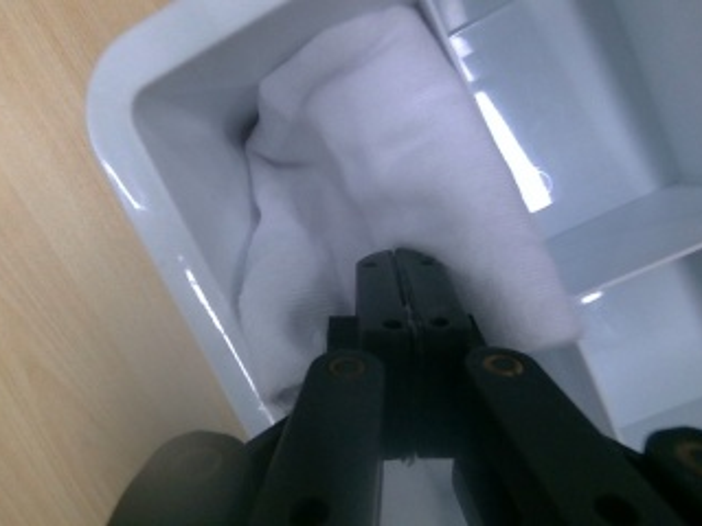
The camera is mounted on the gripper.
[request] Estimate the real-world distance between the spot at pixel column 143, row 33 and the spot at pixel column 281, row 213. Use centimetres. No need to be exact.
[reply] 5 cm
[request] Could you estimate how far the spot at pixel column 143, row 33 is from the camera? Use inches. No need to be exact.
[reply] 3 in
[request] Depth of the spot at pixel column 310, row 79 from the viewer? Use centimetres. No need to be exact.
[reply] 10 cm
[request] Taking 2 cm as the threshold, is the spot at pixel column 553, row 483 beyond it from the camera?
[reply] yes
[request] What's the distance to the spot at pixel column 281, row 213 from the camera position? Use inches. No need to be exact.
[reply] 5 in
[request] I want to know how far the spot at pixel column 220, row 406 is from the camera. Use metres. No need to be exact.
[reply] 0.18 m
